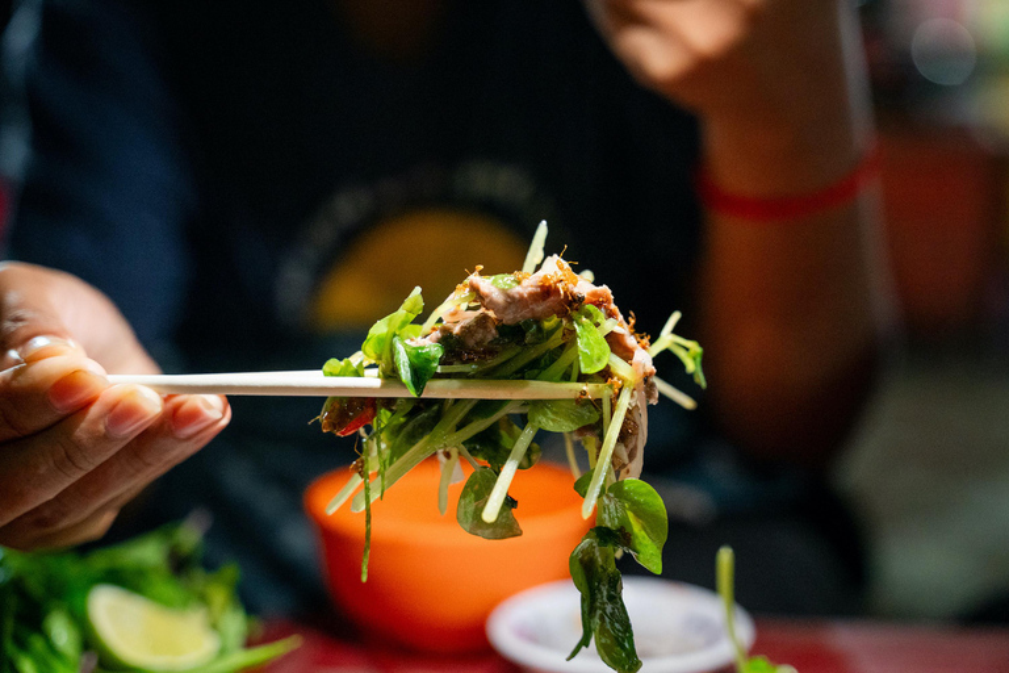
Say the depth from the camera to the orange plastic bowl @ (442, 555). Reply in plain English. It's about 17.6 inches away.
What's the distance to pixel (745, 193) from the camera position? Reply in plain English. The camera is 24.2 inches from pixel (745, 193).
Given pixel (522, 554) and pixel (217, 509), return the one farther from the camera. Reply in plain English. Pixel (217, 509) sits farther back.
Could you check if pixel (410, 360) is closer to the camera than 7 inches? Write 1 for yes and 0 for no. 0
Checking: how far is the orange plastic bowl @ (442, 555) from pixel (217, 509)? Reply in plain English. Close to 10.4 inches.
